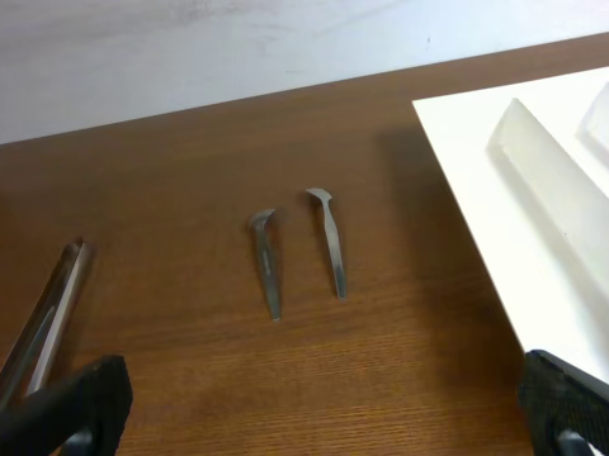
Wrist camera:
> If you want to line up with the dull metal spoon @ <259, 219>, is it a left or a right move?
left
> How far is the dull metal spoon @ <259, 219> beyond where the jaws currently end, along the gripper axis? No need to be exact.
about 27 centimetres
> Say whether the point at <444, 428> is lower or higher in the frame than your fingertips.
lower
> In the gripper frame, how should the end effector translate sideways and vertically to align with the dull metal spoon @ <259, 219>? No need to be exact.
left 6 centimetres; down 9 centimetres
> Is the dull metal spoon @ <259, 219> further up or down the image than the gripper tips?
up
